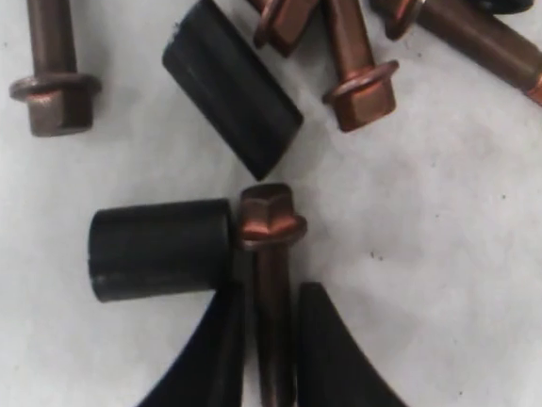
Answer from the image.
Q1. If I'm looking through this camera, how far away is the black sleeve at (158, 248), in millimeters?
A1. Along the camera's viewing axis, the black sleeve at (158, 248) is 102 mm out.

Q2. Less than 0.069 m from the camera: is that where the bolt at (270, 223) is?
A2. no

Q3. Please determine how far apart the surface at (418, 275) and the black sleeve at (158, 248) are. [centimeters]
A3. Taking depth into account, the surface at (418, 275) and the black sleeve at (158, 248) are 6.8 cm apart.

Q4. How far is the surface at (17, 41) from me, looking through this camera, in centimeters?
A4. The surface at (17, 41) appears at a camera distance of 10.4 cm.

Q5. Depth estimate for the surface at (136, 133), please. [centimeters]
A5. The range from the camera to the surface at (136, 133) is 11.0 cm.

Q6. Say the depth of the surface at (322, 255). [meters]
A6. Relative to the camera, the surface at (322, 255) sits at a depth of 0.121 m.

